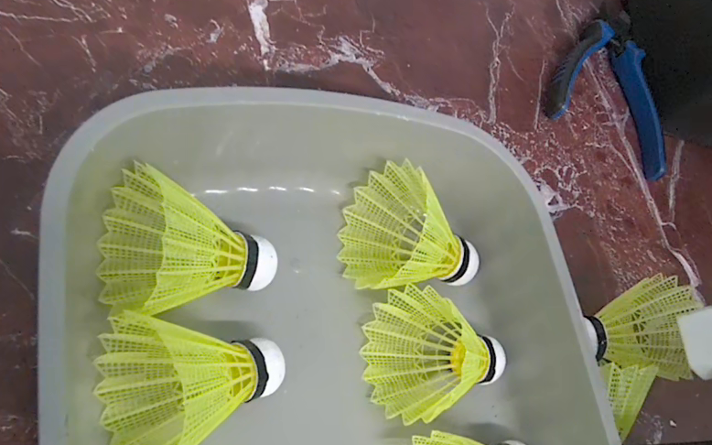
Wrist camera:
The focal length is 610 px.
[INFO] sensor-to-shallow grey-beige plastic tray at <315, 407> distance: 30.0 cm
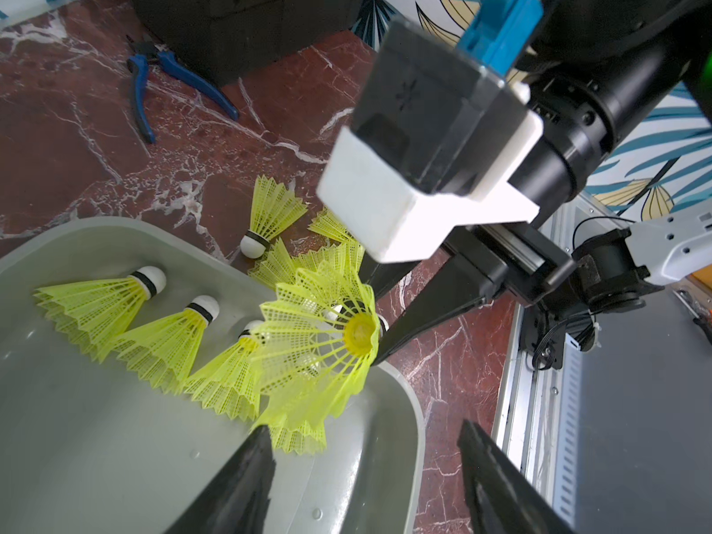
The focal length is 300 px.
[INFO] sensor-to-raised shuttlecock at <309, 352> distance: 14.4 cm
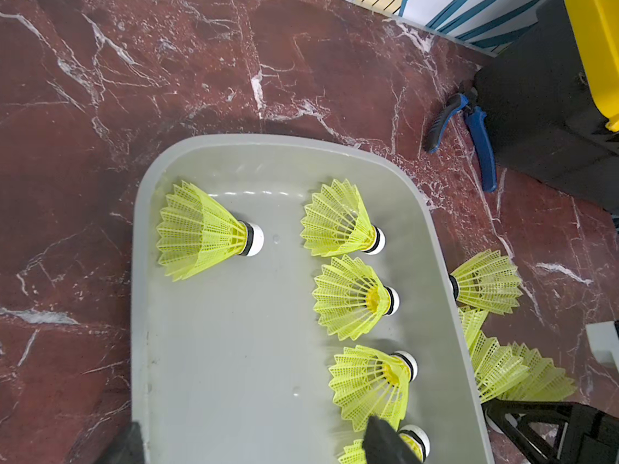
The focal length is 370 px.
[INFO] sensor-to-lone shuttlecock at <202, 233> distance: 23.1 cm
